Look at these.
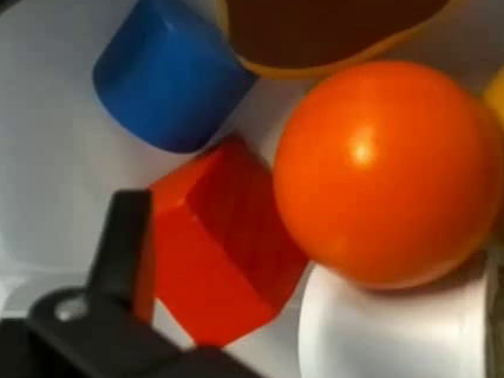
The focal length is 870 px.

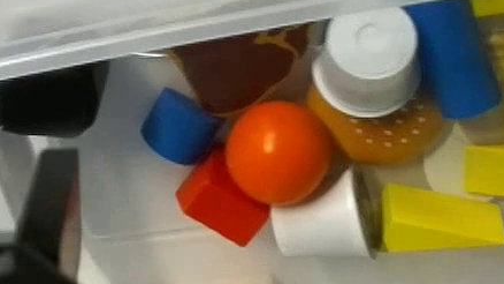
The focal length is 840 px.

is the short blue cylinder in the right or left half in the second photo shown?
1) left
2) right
2
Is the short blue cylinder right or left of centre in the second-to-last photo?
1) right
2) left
2
